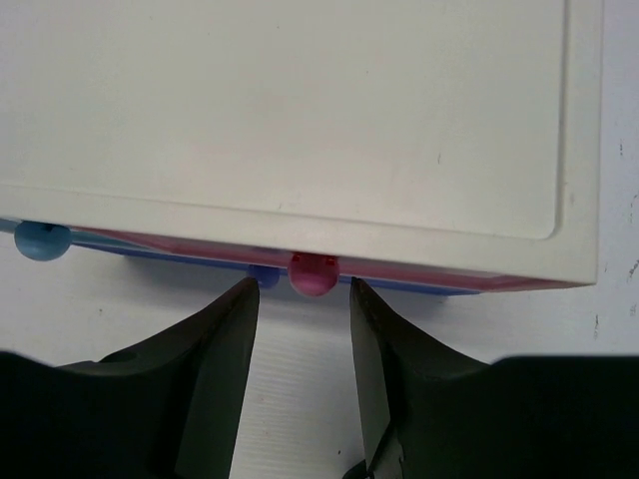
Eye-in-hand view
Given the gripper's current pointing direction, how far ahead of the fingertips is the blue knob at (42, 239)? About 1.5 centimetres.
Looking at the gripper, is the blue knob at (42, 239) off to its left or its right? For the blue knob at (42, 239), it's left.
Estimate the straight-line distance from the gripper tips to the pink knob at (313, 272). Around 1.2 centimetres, I'd say.
